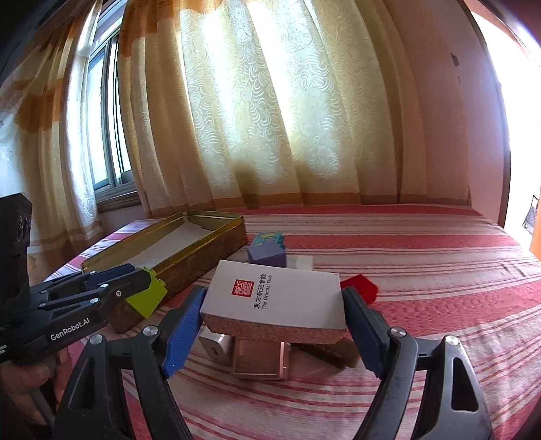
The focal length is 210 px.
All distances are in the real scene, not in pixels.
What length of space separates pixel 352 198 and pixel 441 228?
24.0cm

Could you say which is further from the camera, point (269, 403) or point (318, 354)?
point (318, 354)

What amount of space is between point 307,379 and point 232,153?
56.4cm

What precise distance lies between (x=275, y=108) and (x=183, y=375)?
52.0 cm

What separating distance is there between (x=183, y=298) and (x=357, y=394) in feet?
0.752

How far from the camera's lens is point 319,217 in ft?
1.501

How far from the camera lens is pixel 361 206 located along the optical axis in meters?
0.488

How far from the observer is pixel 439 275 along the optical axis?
0.207 meters

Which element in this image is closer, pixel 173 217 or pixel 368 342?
pixel 368 342

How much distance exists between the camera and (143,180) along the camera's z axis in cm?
62.5

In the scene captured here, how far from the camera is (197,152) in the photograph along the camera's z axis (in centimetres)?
52.7

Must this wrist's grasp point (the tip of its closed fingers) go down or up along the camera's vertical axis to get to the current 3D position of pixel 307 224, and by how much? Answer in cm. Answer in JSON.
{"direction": "up", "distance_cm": 5.4}

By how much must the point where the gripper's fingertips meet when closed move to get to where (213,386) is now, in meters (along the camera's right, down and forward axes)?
(-0.049, 0.089, 0.002)

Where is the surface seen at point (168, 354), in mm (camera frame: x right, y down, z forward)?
(-40, 46, 62)

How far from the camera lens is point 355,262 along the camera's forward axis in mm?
276

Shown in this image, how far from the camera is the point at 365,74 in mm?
349

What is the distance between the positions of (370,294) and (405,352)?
0.141m

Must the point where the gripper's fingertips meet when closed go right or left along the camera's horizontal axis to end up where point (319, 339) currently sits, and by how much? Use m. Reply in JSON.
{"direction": "right", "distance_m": 0.024}

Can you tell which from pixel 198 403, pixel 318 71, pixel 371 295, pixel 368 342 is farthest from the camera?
pixel 318 71

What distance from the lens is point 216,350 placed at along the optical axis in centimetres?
14.6

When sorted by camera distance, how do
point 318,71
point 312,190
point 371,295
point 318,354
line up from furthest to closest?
point 312,190 → point 318,71 → point 371,295 → point 318,354

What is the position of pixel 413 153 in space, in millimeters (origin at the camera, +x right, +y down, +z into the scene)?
(343, -196, 396)

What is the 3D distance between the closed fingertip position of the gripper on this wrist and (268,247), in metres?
0.127

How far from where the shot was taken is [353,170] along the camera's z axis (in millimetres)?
465

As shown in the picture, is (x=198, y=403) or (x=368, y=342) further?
(x=198, y=403)

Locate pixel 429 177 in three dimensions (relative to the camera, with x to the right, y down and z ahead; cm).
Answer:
(40.8, -14.6, 41.6)

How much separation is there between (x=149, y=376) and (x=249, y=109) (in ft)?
1.763
